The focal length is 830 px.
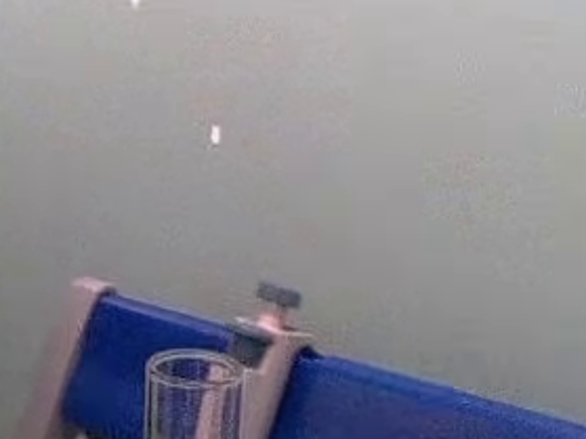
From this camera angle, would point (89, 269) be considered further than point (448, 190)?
Yes

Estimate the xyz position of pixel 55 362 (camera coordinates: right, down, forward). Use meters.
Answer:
(-0.122, 0.074, 0.411)

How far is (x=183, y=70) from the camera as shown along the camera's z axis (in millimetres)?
527

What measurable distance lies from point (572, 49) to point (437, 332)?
0.490 feet

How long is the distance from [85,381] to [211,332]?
0.252ft

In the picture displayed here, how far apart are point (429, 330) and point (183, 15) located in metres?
0.249

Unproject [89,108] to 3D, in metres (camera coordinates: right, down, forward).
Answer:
(-0.143, -0.079, 0.570)

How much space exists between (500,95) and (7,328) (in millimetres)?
396

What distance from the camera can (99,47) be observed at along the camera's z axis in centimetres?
56.6

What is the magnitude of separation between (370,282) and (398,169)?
62 mm

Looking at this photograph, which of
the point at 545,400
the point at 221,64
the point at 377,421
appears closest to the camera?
the point at 377,421

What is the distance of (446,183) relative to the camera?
43.9 cm

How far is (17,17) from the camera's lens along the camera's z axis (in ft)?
2.001

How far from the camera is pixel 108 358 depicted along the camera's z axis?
15.88 inches

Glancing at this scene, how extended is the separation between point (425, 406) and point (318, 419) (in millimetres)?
44

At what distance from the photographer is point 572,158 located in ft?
1.346

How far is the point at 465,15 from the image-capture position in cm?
43.8

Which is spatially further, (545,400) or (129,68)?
(129,68)

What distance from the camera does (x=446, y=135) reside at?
1.445 ft

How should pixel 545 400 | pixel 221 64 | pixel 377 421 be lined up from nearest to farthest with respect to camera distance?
pixel 377 421
pixel 545 400
pixel 221 64

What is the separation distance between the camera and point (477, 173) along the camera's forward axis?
432mm

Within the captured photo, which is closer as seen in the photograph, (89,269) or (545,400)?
(545,400)

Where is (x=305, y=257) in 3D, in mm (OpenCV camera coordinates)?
(6, 22, 479)
